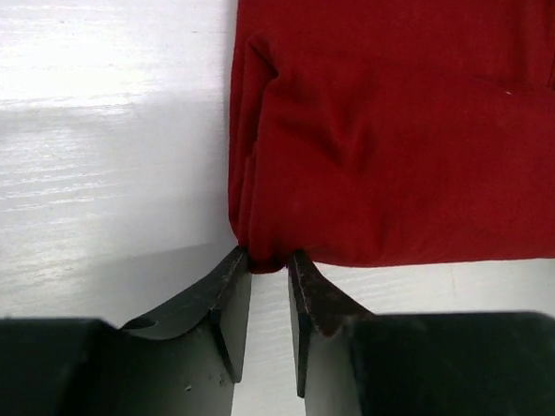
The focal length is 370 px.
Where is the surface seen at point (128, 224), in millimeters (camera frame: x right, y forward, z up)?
(-57, 142, -6)

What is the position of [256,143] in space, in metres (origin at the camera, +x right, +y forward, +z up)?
(-0.008, 0.141, 0.025)

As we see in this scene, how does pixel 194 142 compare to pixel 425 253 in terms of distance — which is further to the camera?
pixel 425 253

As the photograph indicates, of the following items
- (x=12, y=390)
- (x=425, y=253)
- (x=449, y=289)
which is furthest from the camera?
(x=449, y=289)

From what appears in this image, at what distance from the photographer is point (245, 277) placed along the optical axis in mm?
141

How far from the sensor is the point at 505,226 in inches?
6.92

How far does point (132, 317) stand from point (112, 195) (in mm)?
50

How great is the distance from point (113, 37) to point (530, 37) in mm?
191

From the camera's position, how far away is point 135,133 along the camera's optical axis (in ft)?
0.447

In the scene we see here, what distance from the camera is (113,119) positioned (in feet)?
0.437

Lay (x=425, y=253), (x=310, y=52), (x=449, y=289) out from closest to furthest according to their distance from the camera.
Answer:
(x=310, y=52) < (x=425, y=253) < (x=449, y=289)

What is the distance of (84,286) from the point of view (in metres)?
0.141

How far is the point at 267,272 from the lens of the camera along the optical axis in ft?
0.493

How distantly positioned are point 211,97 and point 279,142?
3.2 centimetres

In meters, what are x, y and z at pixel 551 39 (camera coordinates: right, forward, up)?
(0.138, 0.181, 0.085)

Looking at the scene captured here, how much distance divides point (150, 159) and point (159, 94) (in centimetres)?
2.4

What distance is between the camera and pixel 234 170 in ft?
0.479

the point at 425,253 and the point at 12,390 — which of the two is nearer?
the point at 12,390

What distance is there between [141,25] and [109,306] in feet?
0.349

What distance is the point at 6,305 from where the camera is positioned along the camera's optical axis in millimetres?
133

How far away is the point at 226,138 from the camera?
14.7 cm

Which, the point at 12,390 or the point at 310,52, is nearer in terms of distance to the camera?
the point at 12,390

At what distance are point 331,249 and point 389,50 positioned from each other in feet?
0.298
